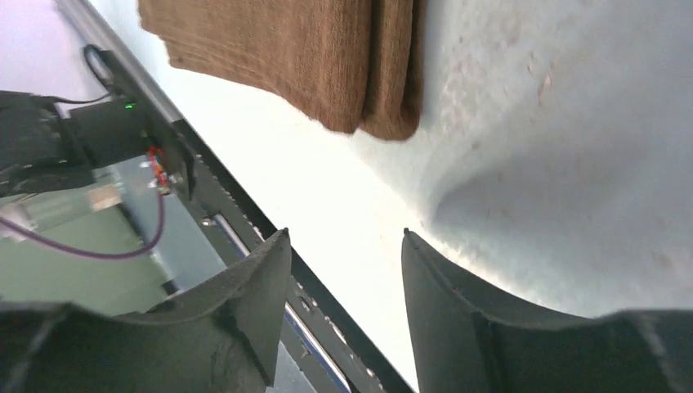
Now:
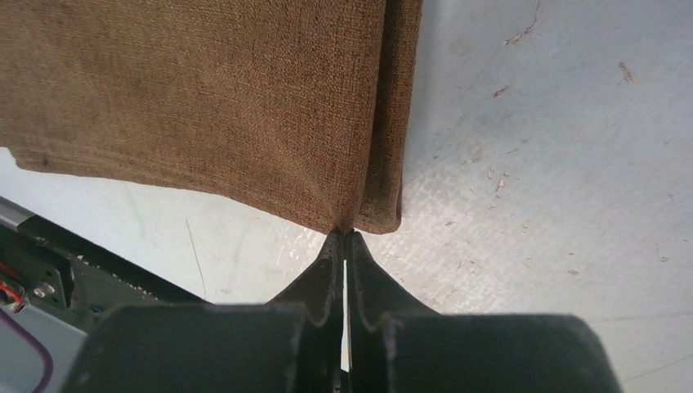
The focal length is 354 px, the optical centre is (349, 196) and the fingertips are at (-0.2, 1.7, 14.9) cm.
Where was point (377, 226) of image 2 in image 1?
[382, 127]
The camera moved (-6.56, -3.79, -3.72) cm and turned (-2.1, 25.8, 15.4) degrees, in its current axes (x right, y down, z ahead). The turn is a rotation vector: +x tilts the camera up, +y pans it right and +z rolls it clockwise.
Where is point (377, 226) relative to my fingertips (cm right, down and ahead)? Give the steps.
In image 1: (382, 127)
Lens distortion: small
With the camera's turn undone = (382, 127) rotated by (2.1, -25.8, -15.4) degrees = (194, 124)
Parallax in x = 194 - 377 = -183 px
Pixels from centre = 194 - 349 = -155 px
Depth = (focal length × move right - pixels from centre × move ahead) / parallax = (354 × (-6.56) - (-155) × (-3.72)) / (-183) = (-2322.24 - 576.6) / (-183) = -2898.84 / (-183) = 15.8 cm
Right of the camera = (x - centre x) × depth / focal length = (377 - 349) × 15.8 / 354 = 1.2 cm
Down from the camera = (y - centre y) × depth / focal length = (226 - 196) × 15.8 / 354 = 1.3 cm
Offset = (right, down, depth) - fingertips = (1.2, 1.3, 15.8) - (-0.2, 1.7, 14.9) = (1.4, -0.4, 0.9) cm
Between the fingers? maybe
